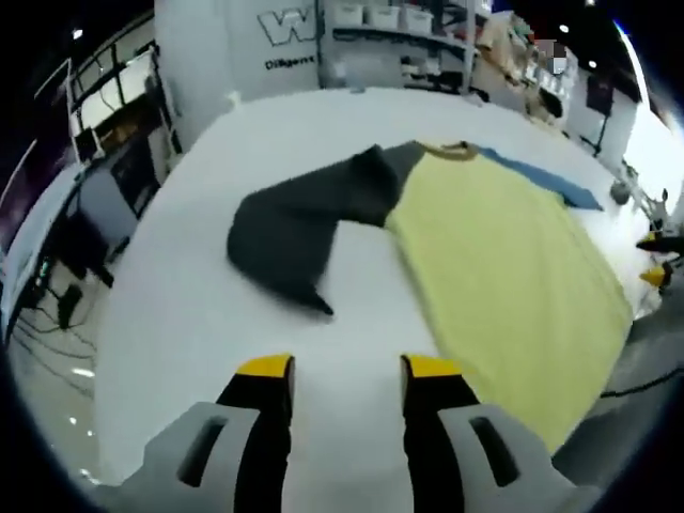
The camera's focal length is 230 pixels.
- 3D distance between the collar at (x=448, y=151) and the white table at (x=214, y=310): 11.0 inches
- the white table at (x=214, y=310) or the collar at (x=448, y=151) in front: The white table
- camera depth of the spot at (x=336, y=199): 7.2 inches
- distance from the spot at (x=448, y=289) to the spot at (x=464, y=410): 4.3 inches
- sensor-to-spot at (x=448, y=289) distance: 6.2 inches
- lens-to-spot at (x=381, y=341) distance: 5.5 inches
- nearer to lens (the spot at (x=464, y=410) / the spot at (x=436, y=157)): The spot at (x=464, y=410)
